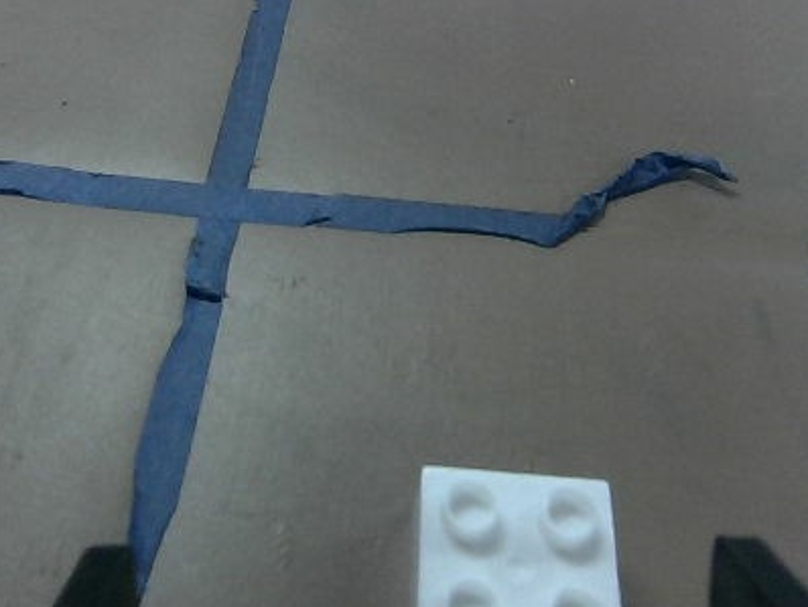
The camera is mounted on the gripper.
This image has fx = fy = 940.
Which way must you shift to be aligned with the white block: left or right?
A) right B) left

A

